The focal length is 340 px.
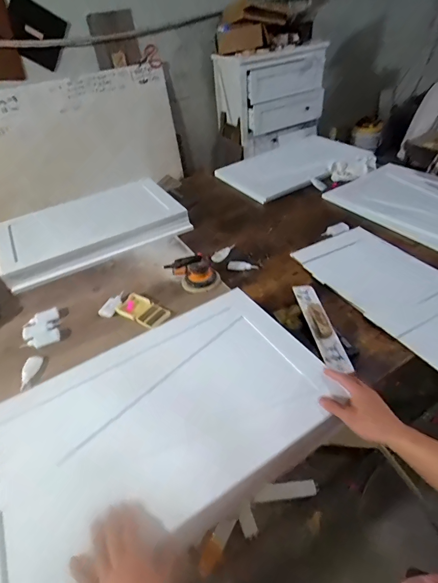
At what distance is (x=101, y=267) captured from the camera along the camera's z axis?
4.065 ft

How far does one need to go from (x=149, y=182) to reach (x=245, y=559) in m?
1.576

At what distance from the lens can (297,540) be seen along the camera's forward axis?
4.257 ft

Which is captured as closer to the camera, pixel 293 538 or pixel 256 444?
pixel 256 444

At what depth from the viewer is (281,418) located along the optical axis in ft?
2.149

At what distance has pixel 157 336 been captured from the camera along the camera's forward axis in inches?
31.02

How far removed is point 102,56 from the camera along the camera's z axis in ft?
7.469

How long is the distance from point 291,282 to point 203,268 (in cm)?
27.7

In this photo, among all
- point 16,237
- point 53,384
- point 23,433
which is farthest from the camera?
point 16,237

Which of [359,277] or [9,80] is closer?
[359,277]

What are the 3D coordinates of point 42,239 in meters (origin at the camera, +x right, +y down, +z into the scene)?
(-0.695, -0.206, 1.325)

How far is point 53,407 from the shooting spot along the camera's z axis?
65.8 centimetres

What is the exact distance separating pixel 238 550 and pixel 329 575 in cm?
34.4

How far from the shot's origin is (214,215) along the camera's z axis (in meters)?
1.298

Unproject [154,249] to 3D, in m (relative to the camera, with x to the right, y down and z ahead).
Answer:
(-0.238, -0.155, 1.239)

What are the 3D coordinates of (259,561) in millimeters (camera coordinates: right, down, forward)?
(151, 1021, 1268)

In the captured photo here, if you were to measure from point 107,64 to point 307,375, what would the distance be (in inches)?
101.81

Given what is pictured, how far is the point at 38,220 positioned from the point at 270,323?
105.7cm

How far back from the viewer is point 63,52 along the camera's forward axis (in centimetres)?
220.9

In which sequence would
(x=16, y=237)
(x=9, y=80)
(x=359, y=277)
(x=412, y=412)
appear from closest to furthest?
(x=359, y=277) → (x=16, y=237) → (x=412, y=412) → (x=9, y=80)

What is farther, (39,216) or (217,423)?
(39,216)

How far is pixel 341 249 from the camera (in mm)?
1065

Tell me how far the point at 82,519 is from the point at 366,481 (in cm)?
119.4
